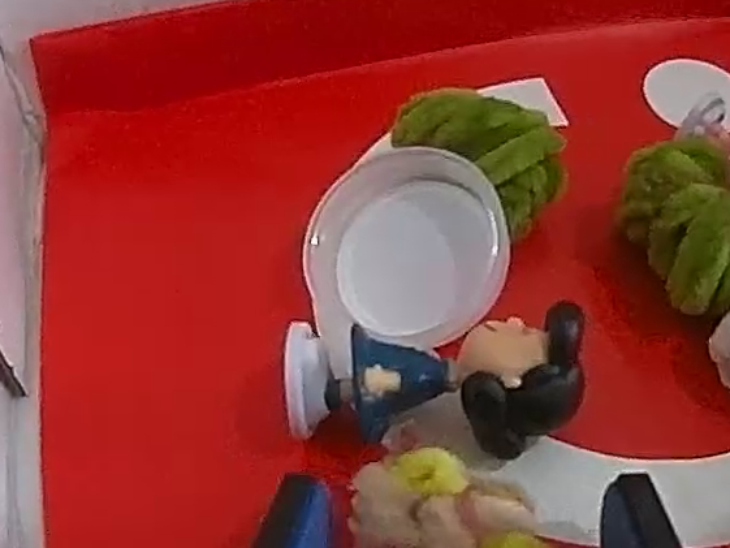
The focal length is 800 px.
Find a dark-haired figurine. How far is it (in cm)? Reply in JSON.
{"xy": [517, 379], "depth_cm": 13.4}
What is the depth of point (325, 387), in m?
0.138
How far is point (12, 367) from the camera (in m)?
0.143
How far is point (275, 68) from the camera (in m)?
0.205
